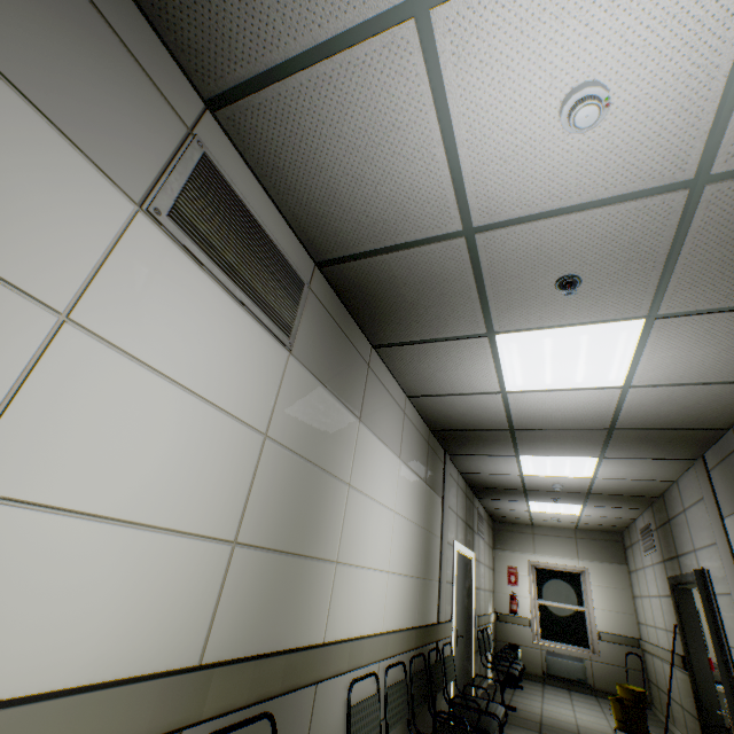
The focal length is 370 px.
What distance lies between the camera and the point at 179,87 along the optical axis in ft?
5.06

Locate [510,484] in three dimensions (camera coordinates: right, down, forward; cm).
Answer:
(256, 209, 652)

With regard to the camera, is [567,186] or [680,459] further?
[680,459]

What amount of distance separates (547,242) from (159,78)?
1958 millimetres

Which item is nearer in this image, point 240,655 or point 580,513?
point 240,655

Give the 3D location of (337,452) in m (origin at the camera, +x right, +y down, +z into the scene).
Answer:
(-0.20, 0.59, 2.54)

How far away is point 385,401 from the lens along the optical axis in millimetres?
3441

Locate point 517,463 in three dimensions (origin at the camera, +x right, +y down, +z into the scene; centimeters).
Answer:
(226, 145, 549)

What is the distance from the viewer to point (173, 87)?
1515mm

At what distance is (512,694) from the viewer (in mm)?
6840

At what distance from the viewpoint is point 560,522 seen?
29.1 feet

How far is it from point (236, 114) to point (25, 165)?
0.93 metres

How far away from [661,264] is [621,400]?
1812 millimetres

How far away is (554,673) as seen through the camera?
320 inches

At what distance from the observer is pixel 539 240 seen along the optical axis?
202 centimetres

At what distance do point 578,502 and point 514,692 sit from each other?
3.84 meters

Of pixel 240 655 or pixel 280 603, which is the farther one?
pixel 280 603

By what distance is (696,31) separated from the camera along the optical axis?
1.22 m

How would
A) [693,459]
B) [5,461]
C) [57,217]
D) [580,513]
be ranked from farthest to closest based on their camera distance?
[580,513], [693,459], [57,217], [5,461]

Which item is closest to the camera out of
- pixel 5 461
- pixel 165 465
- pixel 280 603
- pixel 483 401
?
pixel 5 461

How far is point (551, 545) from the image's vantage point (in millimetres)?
9430

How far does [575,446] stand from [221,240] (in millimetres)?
4602

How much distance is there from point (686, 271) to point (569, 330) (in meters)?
0.73
